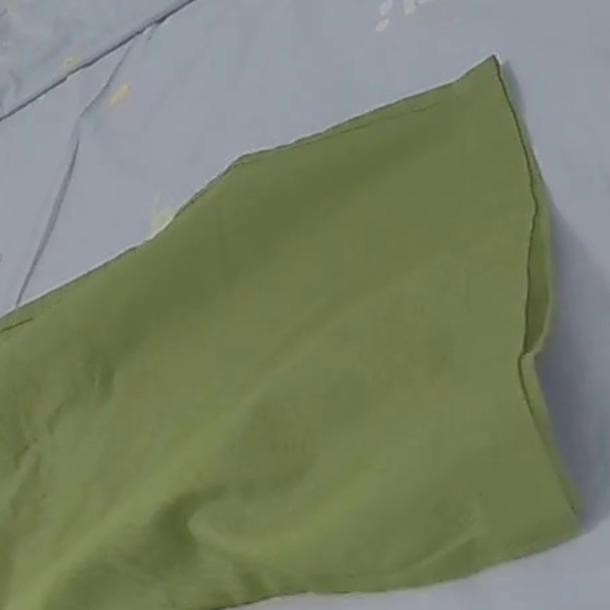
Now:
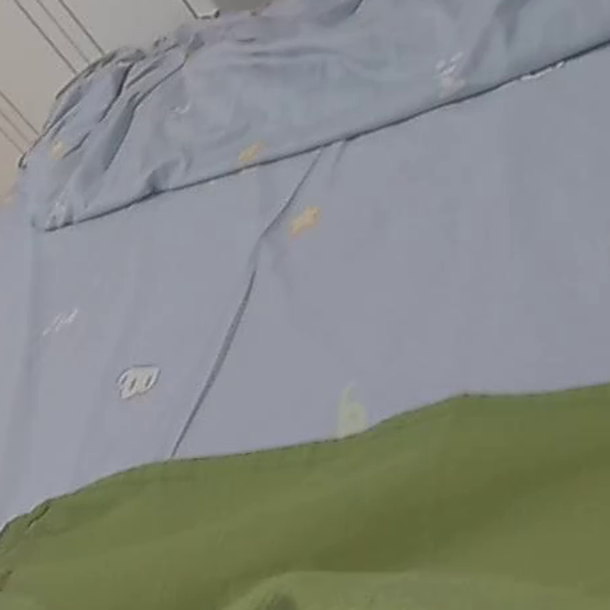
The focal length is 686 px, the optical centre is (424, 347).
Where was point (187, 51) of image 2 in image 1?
out of view
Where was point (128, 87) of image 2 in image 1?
out of view
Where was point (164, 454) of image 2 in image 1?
[7, 315]
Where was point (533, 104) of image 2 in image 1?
out of view
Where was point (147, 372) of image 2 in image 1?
out of view
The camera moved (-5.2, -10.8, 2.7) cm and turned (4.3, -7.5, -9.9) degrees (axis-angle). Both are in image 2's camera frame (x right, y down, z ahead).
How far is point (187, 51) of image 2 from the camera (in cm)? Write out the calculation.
Match in image 1: out of view, so can't triangulate
Estimated depth ≈ 96.6 cm
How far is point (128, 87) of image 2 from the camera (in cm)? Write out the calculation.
Match in image 1: out of view, so can't triangulate
Estimated depth ≈ 100.7 cm
